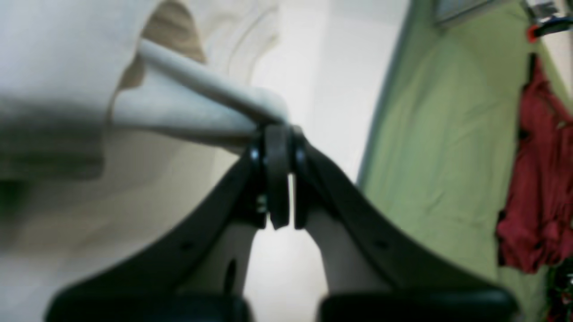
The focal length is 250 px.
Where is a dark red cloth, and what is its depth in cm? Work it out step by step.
Position in the image: (537, 179)
Opposite edges: (534, 56), (534, 272)
Apparent span = 272 - 56 = 216 px
Real span: about 46.0 cm
Depth = focal length * real span / apparent span = 250 * 46.0 / 216 = 53.2 cm
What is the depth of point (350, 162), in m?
0.272
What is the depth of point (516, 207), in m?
0.477
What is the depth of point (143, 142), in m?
0.177
